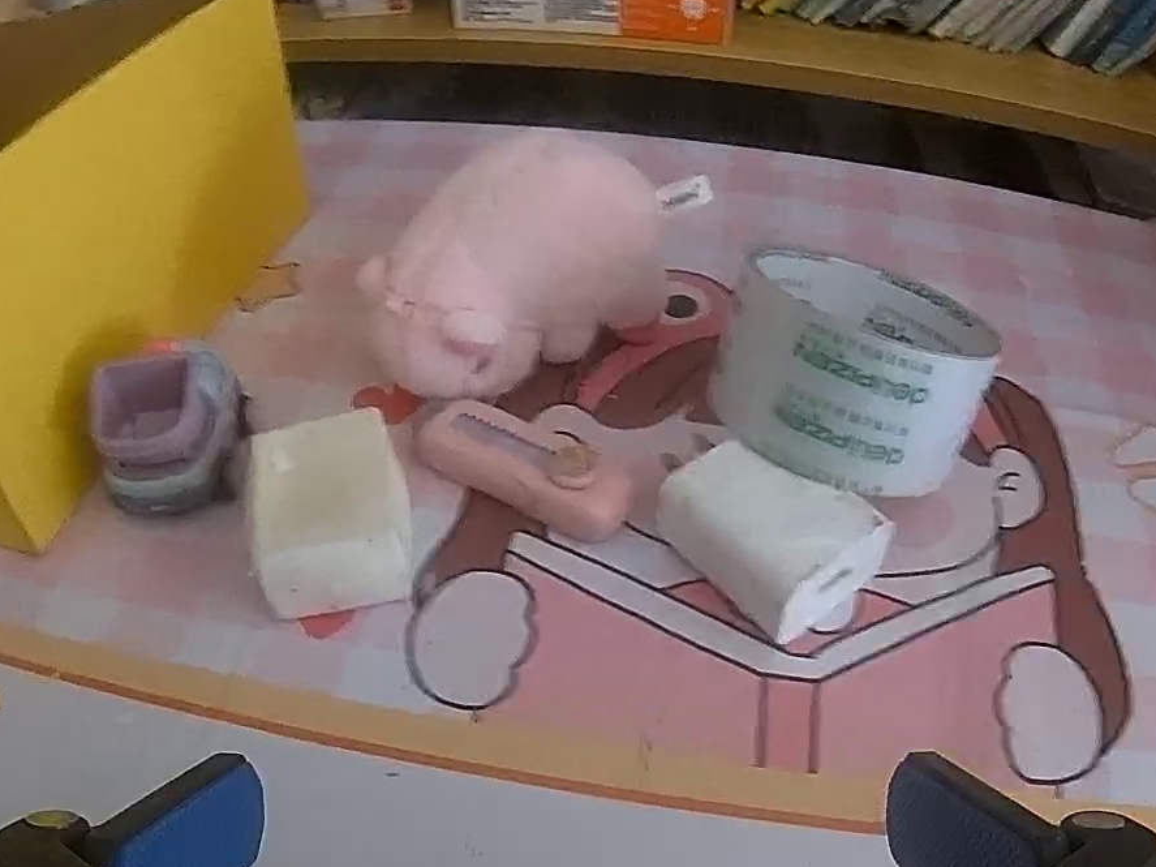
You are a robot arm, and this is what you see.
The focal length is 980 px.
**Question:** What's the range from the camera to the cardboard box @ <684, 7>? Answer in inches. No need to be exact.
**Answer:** 17 inches

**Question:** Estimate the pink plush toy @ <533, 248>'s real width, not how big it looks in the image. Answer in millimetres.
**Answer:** 72 millimetres

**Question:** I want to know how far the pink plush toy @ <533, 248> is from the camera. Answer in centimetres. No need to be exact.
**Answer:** 29 centimetres

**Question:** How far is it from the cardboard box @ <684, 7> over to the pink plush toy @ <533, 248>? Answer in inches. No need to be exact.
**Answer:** 9 inches

